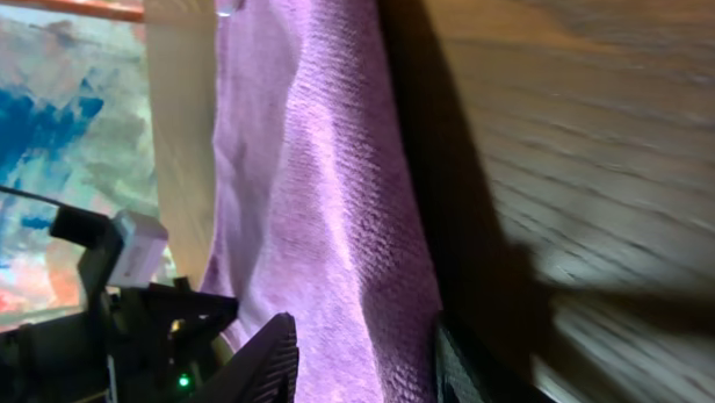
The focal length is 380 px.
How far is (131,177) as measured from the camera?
106.8 centimetres

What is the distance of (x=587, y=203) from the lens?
7.5cm

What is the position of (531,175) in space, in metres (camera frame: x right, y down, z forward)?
(0.039, -0.006, 0.085)

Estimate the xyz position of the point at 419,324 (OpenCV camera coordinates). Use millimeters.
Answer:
(16, 33, 100)

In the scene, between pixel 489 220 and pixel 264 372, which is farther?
pixel 489 220

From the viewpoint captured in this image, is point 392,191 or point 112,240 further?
point 112,240

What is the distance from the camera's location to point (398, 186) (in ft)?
0.354

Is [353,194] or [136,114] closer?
[353,194]

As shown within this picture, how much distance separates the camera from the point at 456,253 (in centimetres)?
10.7

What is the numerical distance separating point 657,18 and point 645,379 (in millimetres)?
65

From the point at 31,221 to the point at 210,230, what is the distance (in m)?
0.921

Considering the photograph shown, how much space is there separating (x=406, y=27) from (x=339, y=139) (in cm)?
4.0

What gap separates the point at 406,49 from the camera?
0.377ft

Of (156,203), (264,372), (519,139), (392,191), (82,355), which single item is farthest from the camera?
(156,203)

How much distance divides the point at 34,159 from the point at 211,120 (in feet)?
2.966

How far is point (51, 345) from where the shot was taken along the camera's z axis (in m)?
0.228

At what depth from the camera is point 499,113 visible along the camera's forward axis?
0.090 metres

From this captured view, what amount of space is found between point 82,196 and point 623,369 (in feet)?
4.091

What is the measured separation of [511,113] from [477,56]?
0.059 feet

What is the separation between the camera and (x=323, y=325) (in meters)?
0.166

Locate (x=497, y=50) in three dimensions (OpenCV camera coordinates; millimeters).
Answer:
(33, -36, 89)

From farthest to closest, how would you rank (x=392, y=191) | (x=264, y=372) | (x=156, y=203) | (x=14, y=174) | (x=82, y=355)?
(x=156, y=203) → (x=14, y=174) → (x=82, y=355) → (x=392, y=191) → (x=264, y=372)

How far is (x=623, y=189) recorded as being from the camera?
7.0 centimetres
